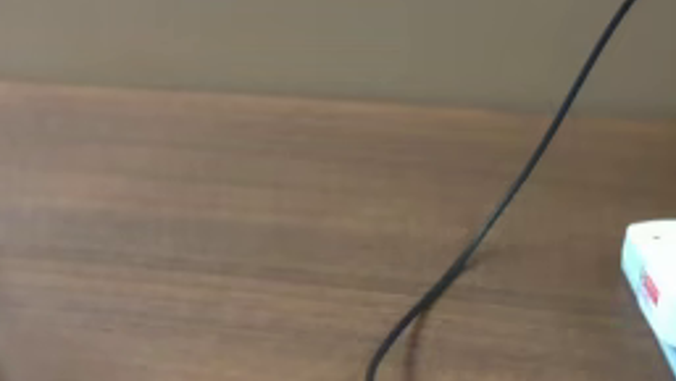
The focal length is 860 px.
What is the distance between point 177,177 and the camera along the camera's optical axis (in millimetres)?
551

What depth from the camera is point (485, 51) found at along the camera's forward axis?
61.9cm

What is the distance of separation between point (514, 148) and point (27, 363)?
329 mm

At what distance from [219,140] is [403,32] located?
0.16 metres

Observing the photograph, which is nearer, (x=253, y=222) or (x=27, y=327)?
(x=27, y=327)

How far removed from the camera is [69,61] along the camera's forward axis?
68.6 cm

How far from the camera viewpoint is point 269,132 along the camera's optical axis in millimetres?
602

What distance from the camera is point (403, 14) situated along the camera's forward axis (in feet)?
2.02

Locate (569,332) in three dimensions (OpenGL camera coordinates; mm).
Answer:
(110, -67, -404)

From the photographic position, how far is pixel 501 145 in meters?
0.58

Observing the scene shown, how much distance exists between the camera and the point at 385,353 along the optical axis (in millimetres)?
396

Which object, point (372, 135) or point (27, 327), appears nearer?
point (27, 327)

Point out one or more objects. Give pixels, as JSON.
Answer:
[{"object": "cable", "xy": [401, 332]}]

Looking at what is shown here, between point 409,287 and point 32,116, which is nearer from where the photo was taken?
point 409,287

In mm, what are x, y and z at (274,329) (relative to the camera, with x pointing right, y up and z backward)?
(-29, -65, -414)

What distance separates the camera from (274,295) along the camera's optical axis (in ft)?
1.44

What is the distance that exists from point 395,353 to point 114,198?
0.22 metres

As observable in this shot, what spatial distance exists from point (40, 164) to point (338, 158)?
0.19 m
